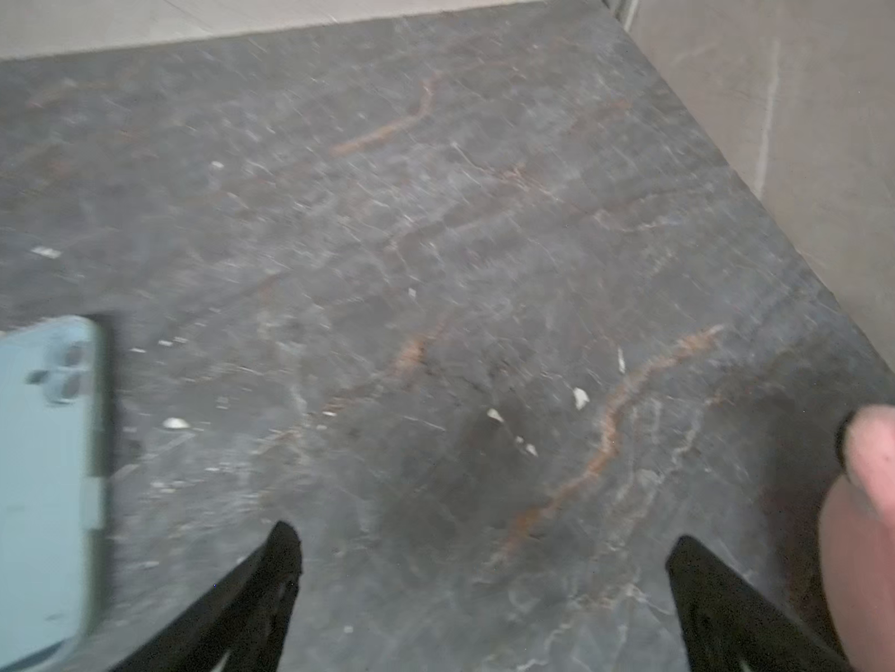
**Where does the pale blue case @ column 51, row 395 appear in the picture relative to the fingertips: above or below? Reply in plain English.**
In the picture, the pale blue case @ column 51, row 395 is above the fingertips.

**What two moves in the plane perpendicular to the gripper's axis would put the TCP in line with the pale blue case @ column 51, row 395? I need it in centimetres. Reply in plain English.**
The alignment correction needed for the pale blue case @ column 51, row 395 in gripper coordinates is 21.8 cm to the left and 2.3 cm down.

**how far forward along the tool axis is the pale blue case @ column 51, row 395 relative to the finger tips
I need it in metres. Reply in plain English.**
The approach depth from the fingertips to the pale blue case @ column 51, row 395 is about 0.099 m.

